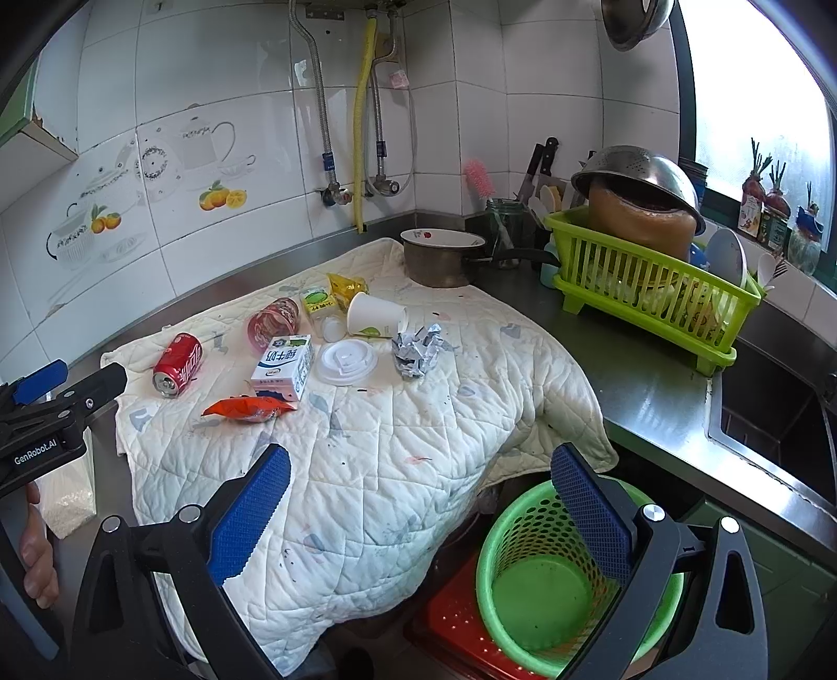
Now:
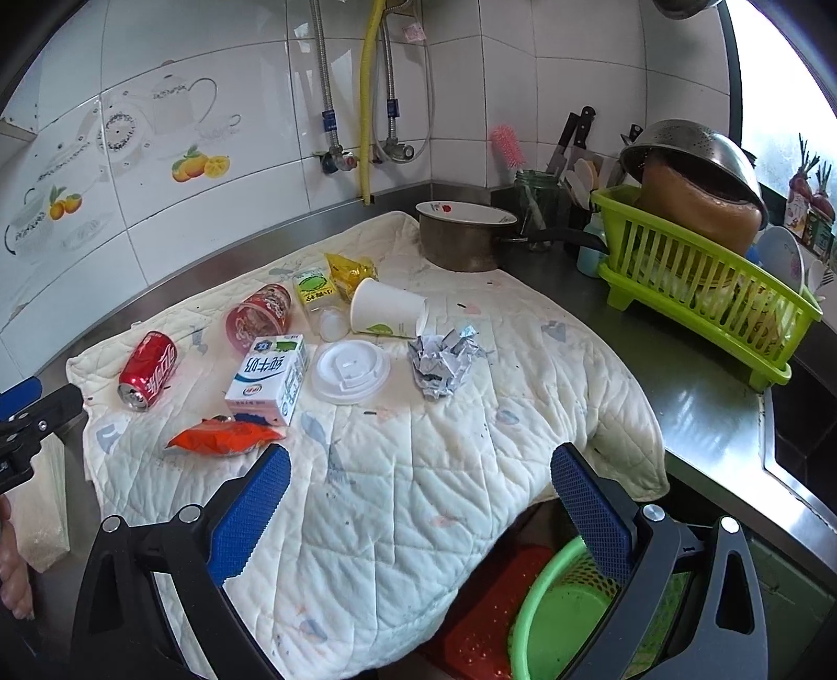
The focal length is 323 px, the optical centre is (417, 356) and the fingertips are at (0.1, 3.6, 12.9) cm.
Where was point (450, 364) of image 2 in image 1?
[420, 350]
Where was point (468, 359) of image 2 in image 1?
[436, 349]
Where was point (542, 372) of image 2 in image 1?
[496, 360]
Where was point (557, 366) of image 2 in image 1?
[508, 355]
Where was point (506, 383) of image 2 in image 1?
[466, 368]
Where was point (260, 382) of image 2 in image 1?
[279, 367]
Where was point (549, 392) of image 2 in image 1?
[500, 373]
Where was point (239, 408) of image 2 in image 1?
[261, 387]
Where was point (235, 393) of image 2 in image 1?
[259, 374]
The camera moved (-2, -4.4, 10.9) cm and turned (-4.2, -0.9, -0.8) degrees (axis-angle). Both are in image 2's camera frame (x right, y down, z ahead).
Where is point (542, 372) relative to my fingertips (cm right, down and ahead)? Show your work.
In image 1: (496, 360)
Lens distortion: too large to triangulate
Depth ≈ 33.9 cm
Right of the camera ≈ 13.9 cm
Down from the camera ≈ 1.8 cm
From the fingertips = (right, down, depth) - fingertips = (13.9, 1.8, 33.9) - (0.1, 3.6, 12.9) = (13.8, -1.8, 21.0) cm
Between the fingers? no
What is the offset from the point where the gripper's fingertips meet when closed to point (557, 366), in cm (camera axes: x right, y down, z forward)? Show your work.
In image 1: (508, 355)
Lens distortion: too large to triangulate
Depth ≈ 34.4 cm
Right of the camera ≈ 16.0 cm
Down from the camera ≈ 1.2 cm
From the fingertips = (right, down, depth) - fingertips = (16.0, 1.2, 34.4) - (0.1, 3.6, 12.9) = (15.9, -2.4, 21.5) cm
Between the fingers? no
